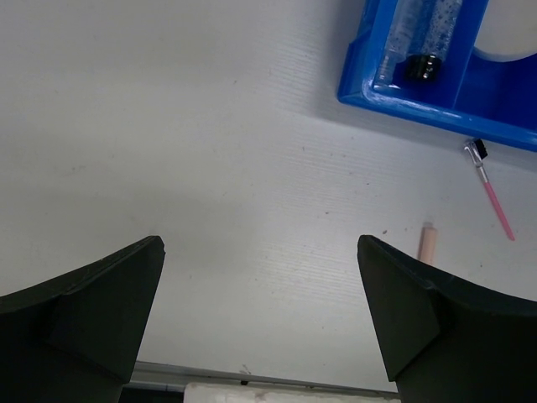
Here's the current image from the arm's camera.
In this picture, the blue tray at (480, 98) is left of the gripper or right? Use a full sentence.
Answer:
The side of the gripper that the blue tray at (480, 98) is on is the right.
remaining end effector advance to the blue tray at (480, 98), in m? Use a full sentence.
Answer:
For the fingertips to be even with the blue tray at (480, 98), the arm must advance 0.213 meters.
